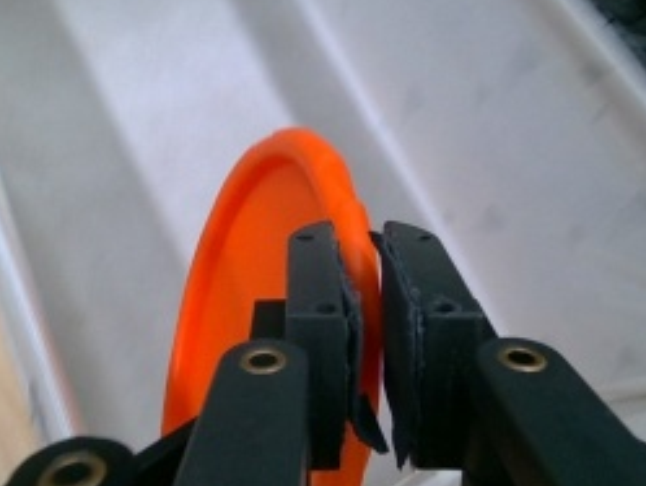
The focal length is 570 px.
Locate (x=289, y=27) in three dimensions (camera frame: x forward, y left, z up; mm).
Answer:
(449, 27, 174)

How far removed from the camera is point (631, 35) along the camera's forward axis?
1.730m

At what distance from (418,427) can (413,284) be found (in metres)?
0.021

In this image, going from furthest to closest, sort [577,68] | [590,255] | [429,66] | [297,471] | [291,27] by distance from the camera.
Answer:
[291,27]
[429,66]
[590,255]
[577,68]
[297,471]

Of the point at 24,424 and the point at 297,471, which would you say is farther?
the point at 24,424

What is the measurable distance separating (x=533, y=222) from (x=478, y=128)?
0.068m

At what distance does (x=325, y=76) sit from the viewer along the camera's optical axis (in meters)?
0.441

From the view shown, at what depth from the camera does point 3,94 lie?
364 millimetres

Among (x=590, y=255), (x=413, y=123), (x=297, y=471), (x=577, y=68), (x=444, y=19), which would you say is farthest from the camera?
(x=413, y=123)

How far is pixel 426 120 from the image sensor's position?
39.5 centimetres

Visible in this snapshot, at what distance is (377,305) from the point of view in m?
0.099

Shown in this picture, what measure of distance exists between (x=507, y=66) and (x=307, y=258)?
27.2 cm

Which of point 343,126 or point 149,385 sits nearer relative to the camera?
point 149,385

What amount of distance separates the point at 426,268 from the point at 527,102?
263mm

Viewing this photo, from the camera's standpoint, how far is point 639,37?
1735 mm

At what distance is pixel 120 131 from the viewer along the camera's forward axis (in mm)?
377

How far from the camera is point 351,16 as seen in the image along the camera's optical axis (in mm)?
423

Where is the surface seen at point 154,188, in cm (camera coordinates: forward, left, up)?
(36.9, 11.1, 3.6)

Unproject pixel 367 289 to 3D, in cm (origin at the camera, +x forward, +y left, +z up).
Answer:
(10.1, -0.8, -0.8)

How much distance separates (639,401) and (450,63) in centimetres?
22.3

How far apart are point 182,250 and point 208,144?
0.268 ft

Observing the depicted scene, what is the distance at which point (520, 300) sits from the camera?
37.4cm

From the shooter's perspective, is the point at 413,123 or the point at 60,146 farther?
the point at 413,123
